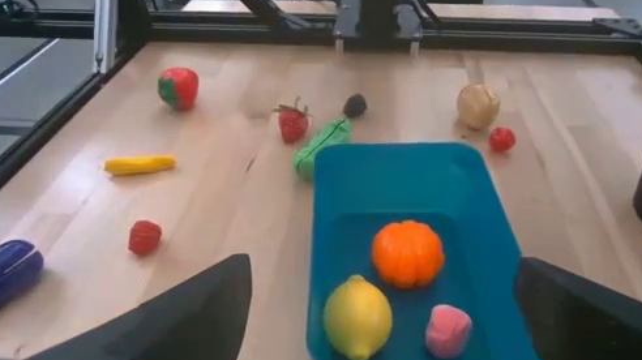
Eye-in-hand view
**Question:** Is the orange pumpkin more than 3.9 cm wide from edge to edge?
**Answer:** Yes.

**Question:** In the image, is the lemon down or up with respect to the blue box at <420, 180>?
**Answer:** down

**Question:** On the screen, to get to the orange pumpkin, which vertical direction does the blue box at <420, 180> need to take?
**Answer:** down

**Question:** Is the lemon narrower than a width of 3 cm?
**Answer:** No.

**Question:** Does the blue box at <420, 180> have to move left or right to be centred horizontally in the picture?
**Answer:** left

